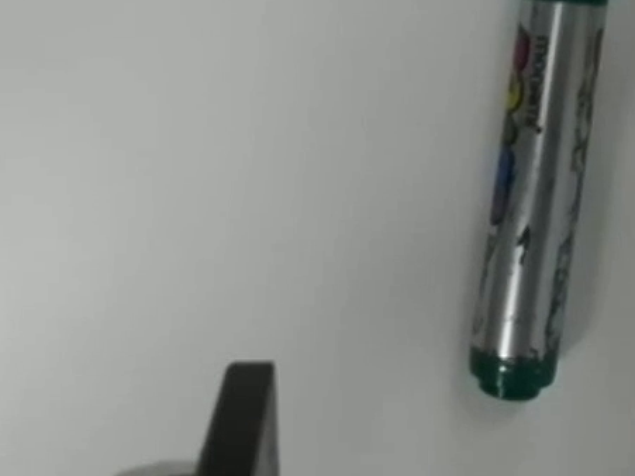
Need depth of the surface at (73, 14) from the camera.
0.232 meters
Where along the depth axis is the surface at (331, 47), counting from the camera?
0.227 meters
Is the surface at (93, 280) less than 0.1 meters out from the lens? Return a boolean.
false
